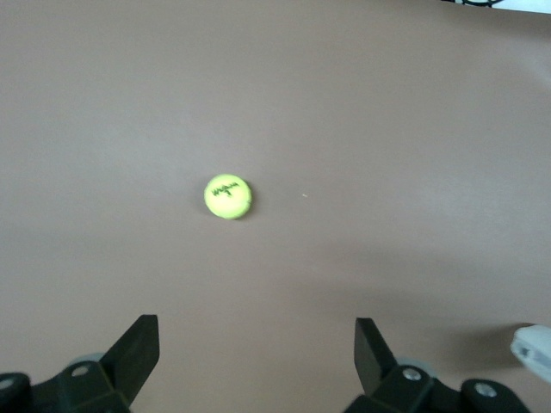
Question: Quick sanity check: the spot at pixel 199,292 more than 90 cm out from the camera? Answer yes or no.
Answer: no

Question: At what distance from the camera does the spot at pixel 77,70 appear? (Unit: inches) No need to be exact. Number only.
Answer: 22

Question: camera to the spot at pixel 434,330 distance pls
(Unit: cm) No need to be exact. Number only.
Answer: 56

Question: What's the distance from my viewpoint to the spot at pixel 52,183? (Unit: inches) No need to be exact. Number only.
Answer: 22

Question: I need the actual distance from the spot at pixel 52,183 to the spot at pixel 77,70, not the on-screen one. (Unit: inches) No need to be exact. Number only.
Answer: 8

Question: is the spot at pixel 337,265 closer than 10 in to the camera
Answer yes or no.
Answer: no

